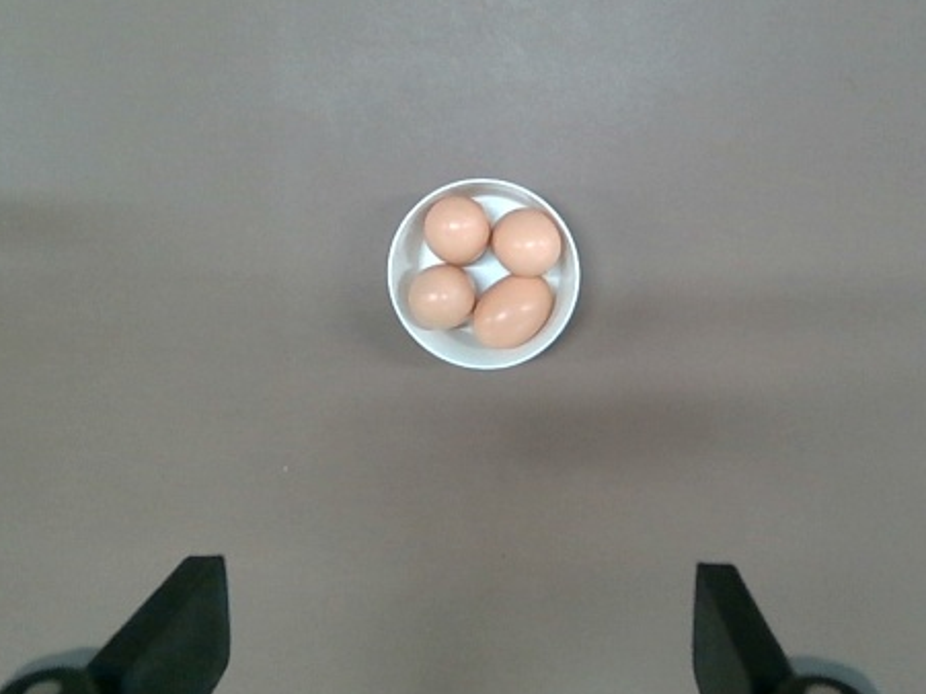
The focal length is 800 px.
**Question:** How much approach distance remains between the fingertips and the brown egg seen at 512,311, in centimeters? Digits only.
**Answer:** 33.0

**Question:** In gripper coordinates, how is the egg bowl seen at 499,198 offset from the fingertips, in centimeters? Digits only. Positive means right and up and forward.
**Answer:** [0.1, 7.7, 35.4]

**Question:** What left-right and up-down translation of the end effector aligns it with the brown egg seen at 512,311, leaving depth alone, in centimeters? Digits only. Count right and up as positive.
**Answer:** [0.9, 0.8]

